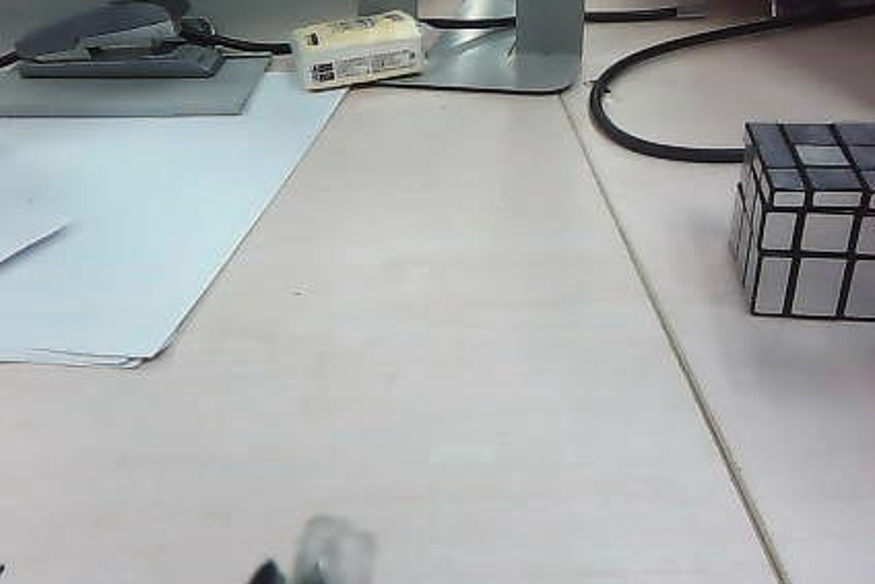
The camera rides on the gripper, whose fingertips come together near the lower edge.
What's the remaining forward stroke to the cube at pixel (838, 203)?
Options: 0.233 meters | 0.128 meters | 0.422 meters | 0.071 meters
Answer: 0.233 meters
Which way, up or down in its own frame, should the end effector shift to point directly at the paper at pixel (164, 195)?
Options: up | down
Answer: down
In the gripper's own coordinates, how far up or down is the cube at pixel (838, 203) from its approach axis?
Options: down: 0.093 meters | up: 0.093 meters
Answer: down: 0.093 meters
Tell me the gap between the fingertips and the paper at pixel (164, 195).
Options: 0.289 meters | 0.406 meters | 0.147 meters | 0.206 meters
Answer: 0.406 meters
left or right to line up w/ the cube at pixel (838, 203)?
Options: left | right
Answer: right
